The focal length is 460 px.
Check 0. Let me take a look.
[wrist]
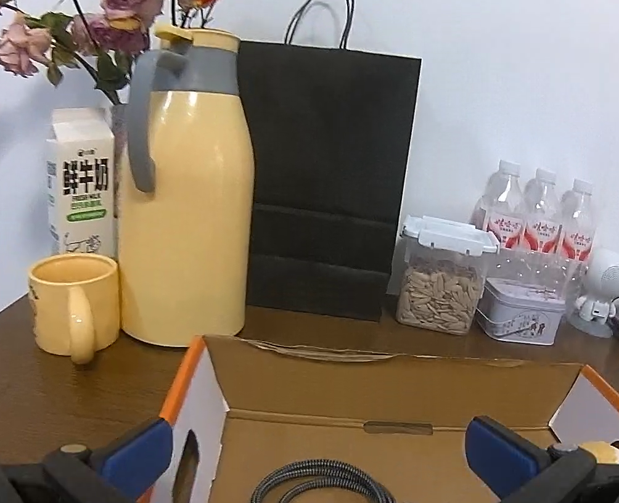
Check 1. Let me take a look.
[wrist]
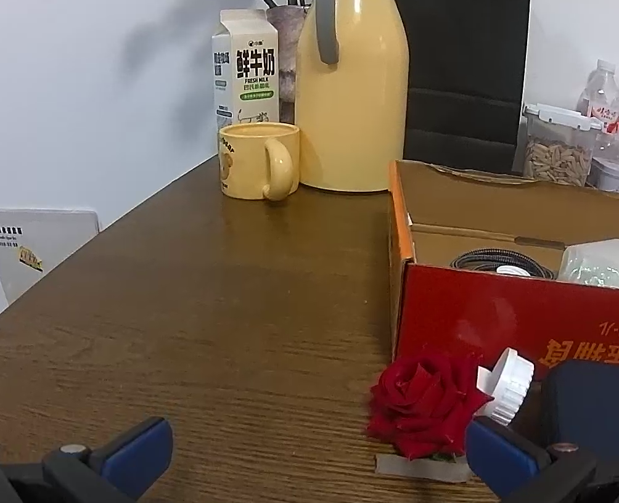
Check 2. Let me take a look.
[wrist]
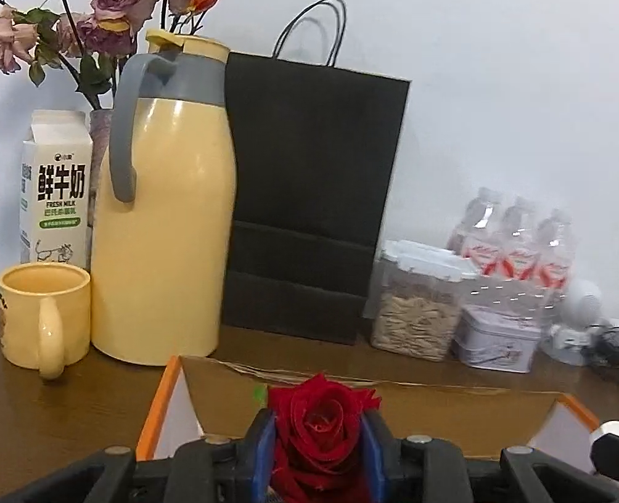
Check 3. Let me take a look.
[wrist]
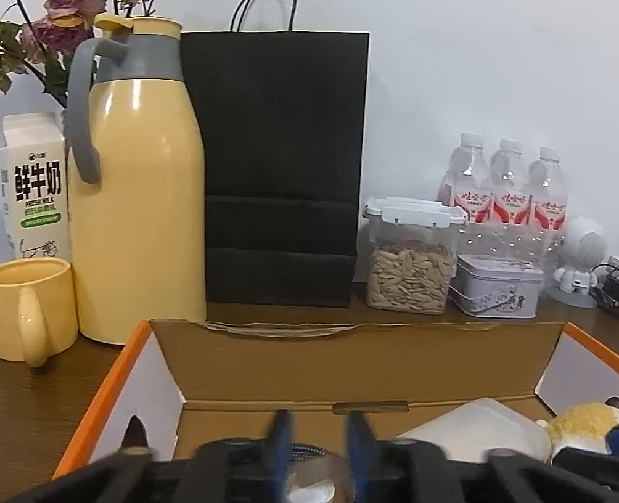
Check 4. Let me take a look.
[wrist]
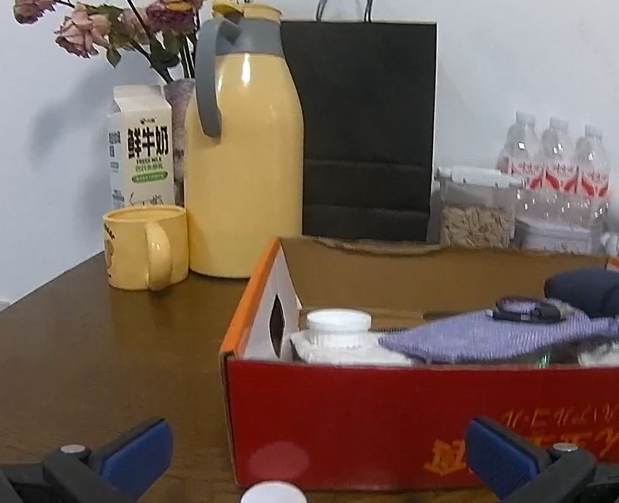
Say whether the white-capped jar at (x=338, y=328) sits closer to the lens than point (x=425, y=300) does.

yep

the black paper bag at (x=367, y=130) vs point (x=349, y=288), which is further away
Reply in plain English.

Looks like the black paper bag at (x=367, y=130).

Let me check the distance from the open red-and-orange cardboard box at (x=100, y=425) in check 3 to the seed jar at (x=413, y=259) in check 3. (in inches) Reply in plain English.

My estimate is 16.3 inches.

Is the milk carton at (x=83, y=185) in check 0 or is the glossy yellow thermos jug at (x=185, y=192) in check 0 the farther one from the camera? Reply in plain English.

The milk carton is further away.

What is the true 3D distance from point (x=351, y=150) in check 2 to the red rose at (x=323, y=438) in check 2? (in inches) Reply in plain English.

17.1 inches

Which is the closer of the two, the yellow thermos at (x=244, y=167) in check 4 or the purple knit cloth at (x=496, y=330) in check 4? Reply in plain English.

the purple knit cloth

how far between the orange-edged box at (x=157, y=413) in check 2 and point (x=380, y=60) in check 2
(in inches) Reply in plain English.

It's about 21.9 inches.

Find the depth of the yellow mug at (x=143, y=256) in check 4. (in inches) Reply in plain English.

Around 17.9 inches.

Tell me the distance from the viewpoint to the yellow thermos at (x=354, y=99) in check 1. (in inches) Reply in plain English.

About 20.3 inches from the camera.

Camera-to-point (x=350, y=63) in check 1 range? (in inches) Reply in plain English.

19.6 inches.

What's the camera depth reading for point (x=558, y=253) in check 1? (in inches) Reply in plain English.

Close to 16.7 inches.

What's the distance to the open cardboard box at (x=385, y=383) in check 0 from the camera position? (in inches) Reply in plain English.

It's 13.6 inches away.

